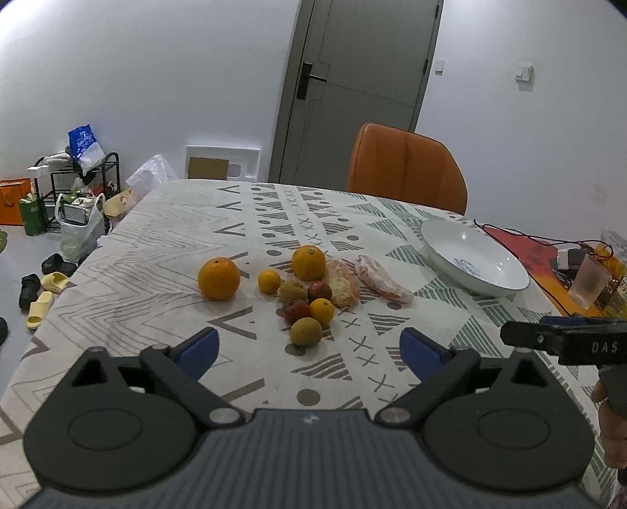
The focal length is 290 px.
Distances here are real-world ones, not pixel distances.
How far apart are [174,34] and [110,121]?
660 mm

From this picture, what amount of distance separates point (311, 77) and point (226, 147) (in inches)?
25.86

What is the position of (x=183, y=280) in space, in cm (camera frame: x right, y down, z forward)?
(-13.2, 2.0, 28.1)

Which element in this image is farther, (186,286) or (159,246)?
(159,246)

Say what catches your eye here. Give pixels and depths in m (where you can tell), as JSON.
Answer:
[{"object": "frosted cup", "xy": [590, 282]}, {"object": "patterned tablecloth", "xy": [156, 250], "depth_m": 0.311}, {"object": "large orange", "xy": [219, 278], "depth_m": 0.263}]

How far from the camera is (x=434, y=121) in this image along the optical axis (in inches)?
59.58

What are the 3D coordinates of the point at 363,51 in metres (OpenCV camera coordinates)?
(0.315, -1.267, 1.406)

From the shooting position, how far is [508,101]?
0.939 m

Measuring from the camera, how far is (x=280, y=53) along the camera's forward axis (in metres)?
1.353

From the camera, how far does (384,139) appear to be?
0.833 m

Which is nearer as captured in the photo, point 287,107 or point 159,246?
point 159,246

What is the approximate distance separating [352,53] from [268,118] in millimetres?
655

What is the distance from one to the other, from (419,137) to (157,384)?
1.051 metres

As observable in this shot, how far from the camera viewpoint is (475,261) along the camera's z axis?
0.458 meters

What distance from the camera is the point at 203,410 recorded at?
6.0cm

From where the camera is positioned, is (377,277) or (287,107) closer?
(377,277)

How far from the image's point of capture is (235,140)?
1601 mm

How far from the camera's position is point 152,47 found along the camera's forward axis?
1158 mm
